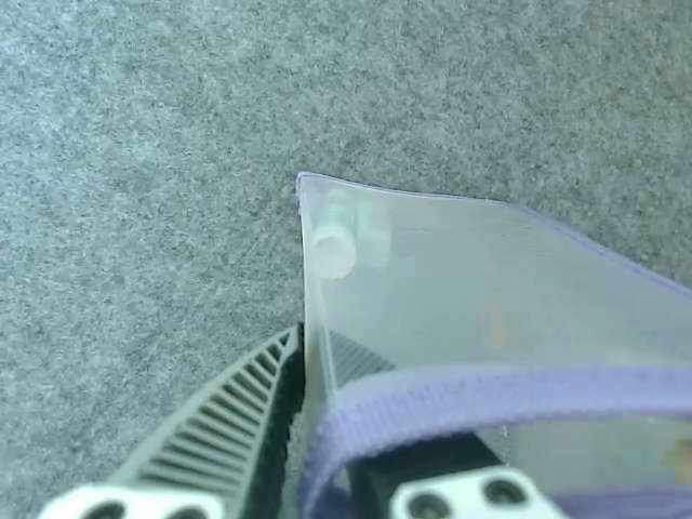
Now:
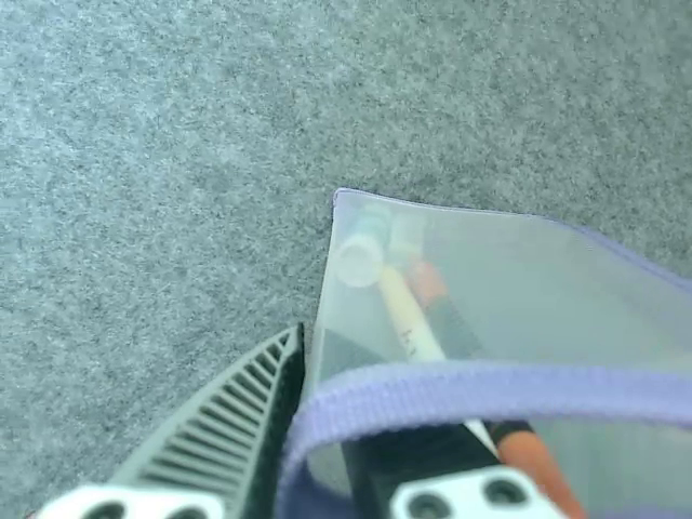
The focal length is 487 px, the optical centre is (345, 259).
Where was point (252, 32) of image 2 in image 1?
[145, 23]
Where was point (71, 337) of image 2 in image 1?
[19, 366]
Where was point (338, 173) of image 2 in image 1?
[262, 151]
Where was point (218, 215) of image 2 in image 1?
[146, 216]
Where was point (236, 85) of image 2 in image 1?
[138, 81]
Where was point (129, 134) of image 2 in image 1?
[37, 151]
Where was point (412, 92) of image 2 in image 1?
[323, 55]
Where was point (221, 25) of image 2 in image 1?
[111, 21]
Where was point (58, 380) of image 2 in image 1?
[15, 410]
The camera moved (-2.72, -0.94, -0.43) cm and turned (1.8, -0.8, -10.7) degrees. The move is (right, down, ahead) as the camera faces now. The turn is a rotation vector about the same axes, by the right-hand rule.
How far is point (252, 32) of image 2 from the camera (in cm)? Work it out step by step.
In image 1: (145, 23)
Lens distortion: small
With the camera's turn undone = (145, 23) rotated by (-1.8, 0.8, 10.7) degrees = (201, 11)
Parallax in x = 201 - 252 = -51 px
Pixels from centre = 201 - 345 = -144 px
Depth = (focal length · move right - pixels from centre · move ahead) / parallax = (487 · (-2.72) - (-144) · (-0.43)) / (-51) = (-1324.64 - 61.92) / (-51) = -1386.56 / (-51) = 27.2 cm
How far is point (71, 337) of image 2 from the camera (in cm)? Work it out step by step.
In image 1: (19, 366)
Lens distortion: small
With the camera's turn undone = (19, 366) rotated by (-1.8, 0.8, 10.7) degrees = (12, 319)
Parallax in x = 12 - 71 = -59 px
Pixels from centre = 12 - 345 = -333 px
Depth = (focal length · move right - pixels from centre · move ahead) / parallax = (487 · (-2.72) - (-333) · (-0.43)) / (-59) = (-1324.64 - 143.19) / (-59) = -1467.83 / (-59) = 24.9 cm
